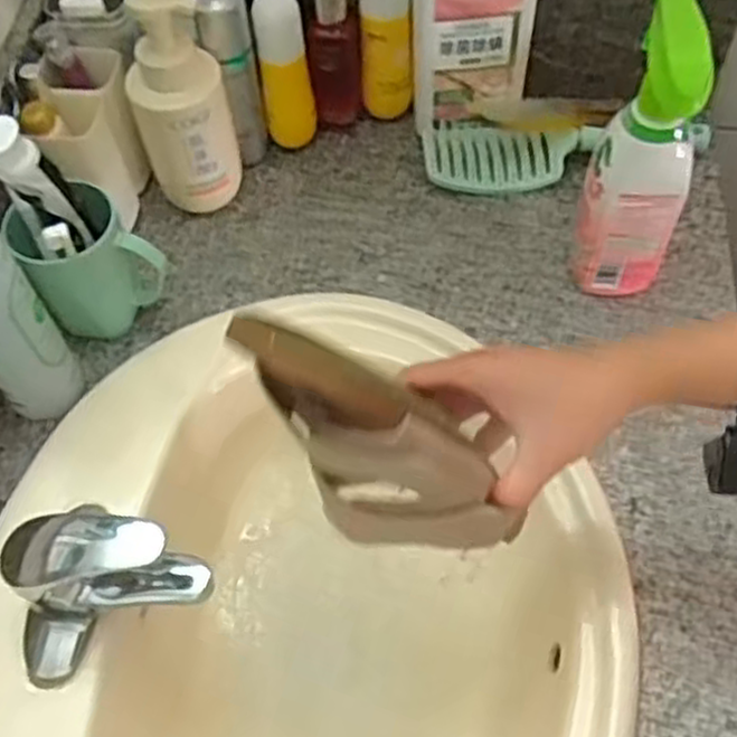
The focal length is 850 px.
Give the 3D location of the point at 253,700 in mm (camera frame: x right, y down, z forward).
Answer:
(-88, 255, 633)

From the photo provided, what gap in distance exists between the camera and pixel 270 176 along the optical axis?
80.0 centimetres

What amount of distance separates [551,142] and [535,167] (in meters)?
0.025

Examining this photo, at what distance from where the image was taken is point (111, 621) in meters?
0.568

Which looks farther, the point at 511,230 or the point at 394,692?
the point at 511,230

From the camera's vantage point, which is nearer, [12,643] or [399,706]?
[12,643]

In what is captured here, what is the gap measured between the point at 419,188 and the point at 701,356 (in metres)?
0.399

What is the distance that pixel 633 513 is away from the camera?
2.001ft

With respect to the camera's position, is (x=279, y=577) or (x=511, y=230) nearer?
(x=279, y=577)

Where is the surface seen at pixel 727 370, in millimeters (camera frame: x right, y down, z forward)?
(180, 2, 432)

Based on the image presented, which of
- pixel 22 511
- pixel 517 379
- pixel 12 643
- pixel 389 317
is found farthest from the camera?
pixel 389 317

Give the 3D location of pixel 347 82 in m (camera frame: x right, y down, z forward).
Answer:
(-0.019, -0.253, 0.768)

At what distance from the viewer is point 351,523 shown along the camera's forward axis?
44.4 centimetres

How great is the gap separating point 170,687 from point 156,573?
0.132 meters

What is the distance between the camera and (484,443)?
52.0 centimetres

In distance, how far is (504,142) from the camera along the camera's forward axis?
0.767 metres

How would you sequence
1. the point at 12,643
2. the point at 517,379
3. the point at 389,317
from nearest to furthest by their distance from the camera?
the point at 517,379 < the point at 12,643 < the point at 389,317

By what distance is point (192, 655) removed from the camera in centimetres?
63.9

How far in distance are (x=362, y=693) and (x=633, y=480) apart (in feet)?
0.862

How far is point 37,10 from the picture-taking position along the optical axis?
69.6 cm

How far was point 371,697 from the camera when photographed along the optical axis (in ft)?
2.109

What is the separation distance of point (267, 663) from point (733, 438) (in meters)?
0.389

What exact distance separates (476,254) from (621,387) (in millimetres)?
324
